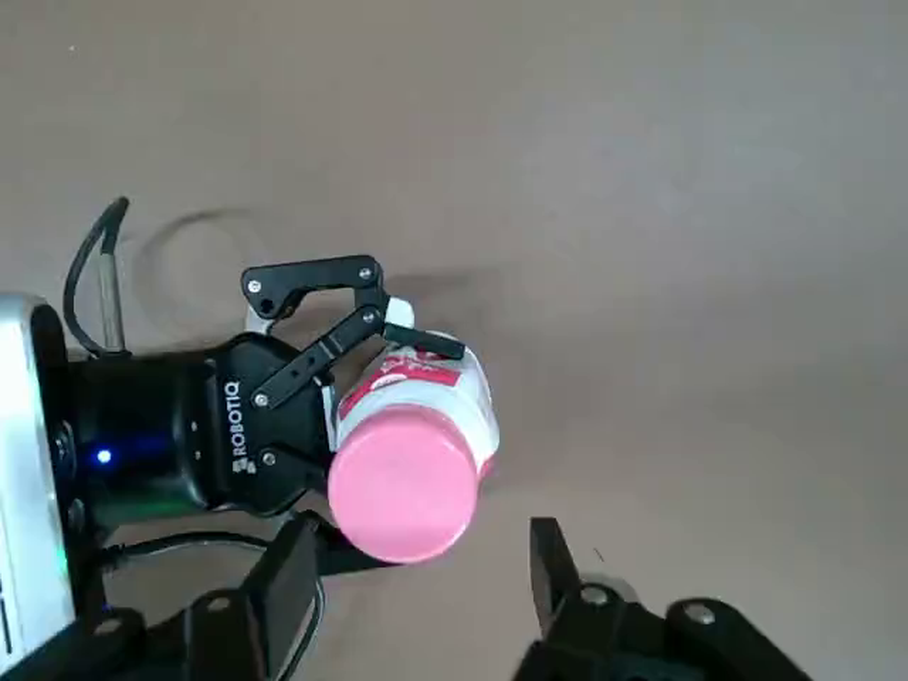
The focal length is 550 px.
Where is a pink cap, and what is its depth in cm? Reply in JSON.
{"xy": [402, 478], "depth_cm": 14.1}
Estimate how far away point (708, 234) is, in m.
0.34
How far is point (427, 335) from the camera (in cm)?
24.9
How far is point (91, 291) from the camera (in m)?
0.33
